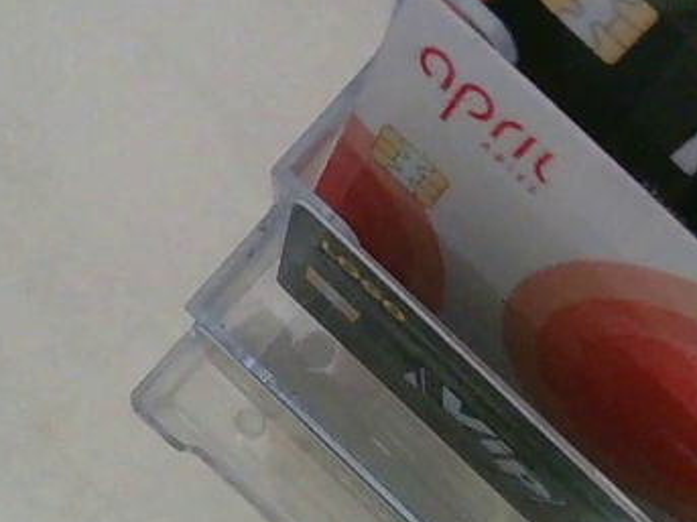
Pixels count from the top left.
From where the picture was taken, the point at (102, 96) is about 18 centimetres away.
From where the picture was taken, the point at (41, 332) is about 18 centimetres away.
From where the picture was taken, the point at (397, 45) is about 9 centimetres away.
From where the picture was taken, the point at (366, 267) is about 10 centimetres away.
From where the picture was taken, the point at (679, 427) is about 10 centimetres away.
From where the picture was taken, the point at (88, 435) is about 18 centimetres away.
